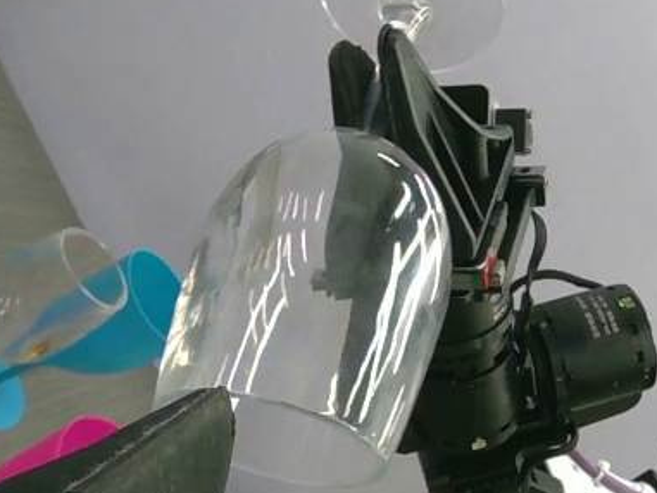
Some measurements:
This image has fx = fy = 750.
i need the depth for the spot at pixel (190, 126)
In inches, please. 35.5 in.
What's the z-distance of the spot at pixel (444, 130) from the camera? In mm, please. 273 mm.
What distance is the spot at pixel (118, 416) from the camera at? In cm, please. 76.2 cm.
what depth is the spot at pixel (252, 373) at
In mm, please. 164 mm.
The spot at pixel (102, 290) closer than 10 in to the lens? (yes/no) No.
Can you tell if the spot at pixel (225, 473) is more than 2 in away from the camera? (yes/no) Yes.
